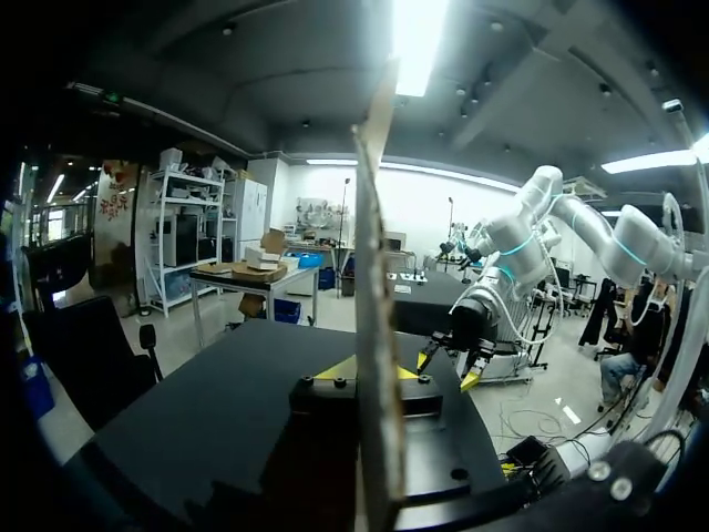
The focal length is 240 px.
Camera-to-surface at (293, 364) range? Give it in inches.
21.4
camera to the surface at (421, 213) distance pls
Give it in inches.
181.8
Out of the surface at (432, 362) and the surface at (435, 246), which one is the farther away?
surface at (435, 246)
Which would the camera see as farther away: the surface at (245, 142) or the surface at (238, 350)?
surface at (245, 142)
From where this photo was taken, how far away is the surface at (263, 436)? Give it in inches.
11.7
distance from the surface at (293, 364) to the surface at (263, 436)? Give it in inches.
9.9
